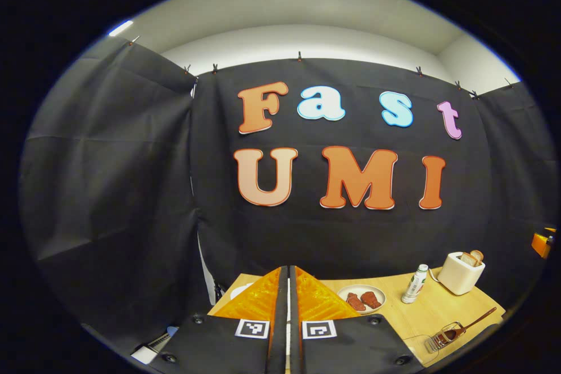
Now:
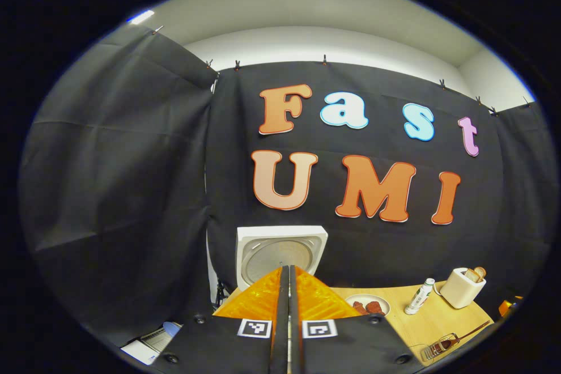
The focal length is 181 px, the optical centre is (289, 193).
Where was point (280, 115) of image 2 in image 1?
[259, 114]
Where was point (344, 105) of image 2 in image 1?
[321, 98]
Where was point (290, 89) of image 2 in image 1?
[267, 87]
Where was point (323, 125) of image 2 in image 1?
[301, 120]
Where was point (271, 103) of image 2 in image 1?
[249, 103]
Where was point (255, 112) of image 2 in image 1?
[234, 113]
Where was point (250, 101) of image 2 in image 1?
[229, 102]
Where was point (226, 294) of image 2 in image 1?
[222, 293]
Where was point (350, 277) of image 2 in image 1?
[342, 268]
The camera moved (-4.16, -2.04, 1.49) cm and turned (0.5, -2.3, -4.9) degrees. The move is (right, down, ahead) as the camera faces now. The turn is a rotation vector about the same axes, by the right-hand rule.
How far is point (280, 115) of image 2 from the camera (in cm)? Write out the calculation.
In image 1: (259, 114)
Lens distortion: too large to triangulate
Depth by eye ≈ 85.2 cm
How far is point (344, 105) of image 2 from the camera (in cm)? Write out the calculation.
In image 1: (321, 98)
Lens distortion: too large to triangulate
Depth by eye ≈ 78.8 cm
